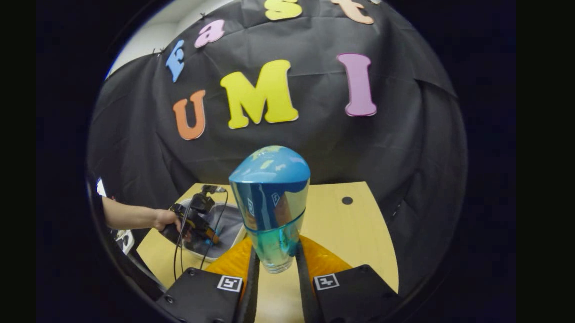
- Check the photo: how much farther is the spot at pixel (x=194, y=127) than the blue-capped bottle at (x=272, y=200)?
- roughly 30.2 inches
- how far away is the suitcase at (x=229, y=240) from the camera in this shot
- roughly 19.1 inches
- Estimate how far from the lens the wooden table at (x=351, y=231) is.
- roughly 19.3 inches
